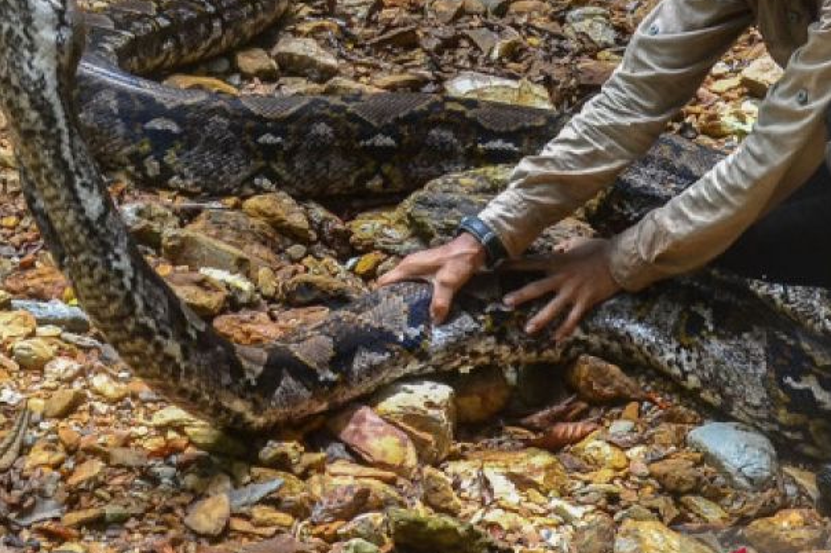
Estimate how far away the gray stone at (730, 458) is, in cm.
421.5
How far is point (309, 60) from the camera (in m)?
7.035
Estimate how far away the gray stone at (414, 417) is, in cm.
432.0
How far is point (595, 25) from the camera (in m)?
7.094
